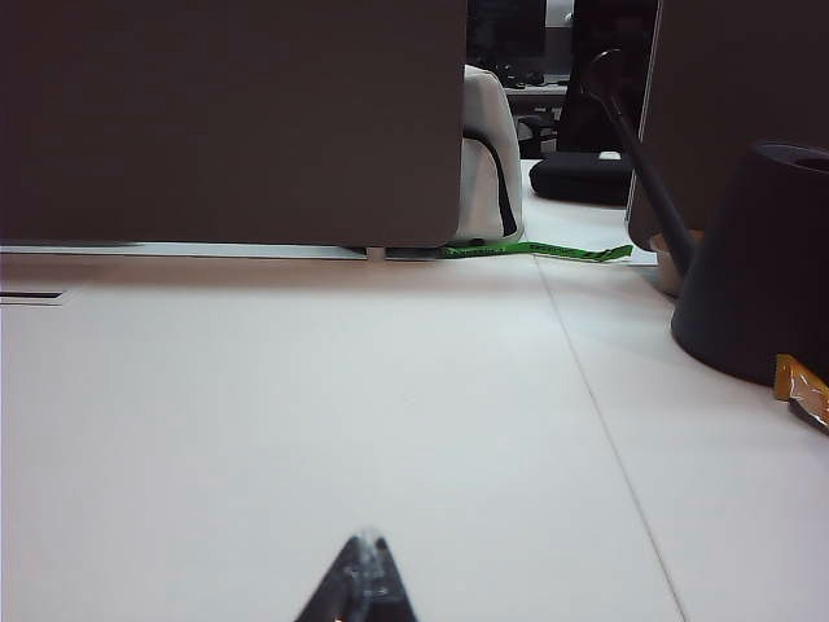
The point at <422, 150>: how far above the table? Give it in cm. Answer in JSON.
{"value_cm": 13.8}
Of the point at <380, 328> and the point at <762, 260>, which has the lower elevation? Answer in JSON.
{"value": "point at <380, 328>"}
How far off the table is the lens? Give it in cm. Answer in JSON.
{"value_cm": 24.7}
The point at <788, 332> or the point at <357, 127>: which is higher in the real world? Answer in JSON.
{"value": "point at <357, 127>"}
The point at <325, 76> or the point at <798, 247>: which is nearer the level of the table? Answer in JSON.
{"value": "point at <798, 247>"}
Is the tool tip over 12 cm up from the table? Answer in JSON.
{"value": true}
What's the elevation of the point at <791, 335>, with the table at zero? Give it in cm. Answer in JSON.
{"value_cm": 4.8}
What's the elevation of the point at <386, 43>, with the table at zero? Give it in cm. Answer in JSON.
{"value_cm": 24.8}
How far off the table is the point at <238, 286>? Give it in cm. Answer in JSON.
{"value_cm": 0.0}
